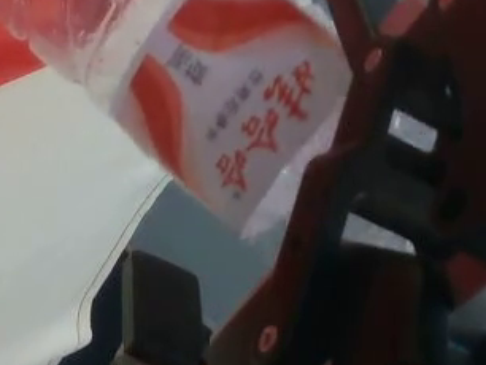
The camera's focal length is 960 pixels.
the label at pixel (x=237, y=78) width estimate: 4.6cm
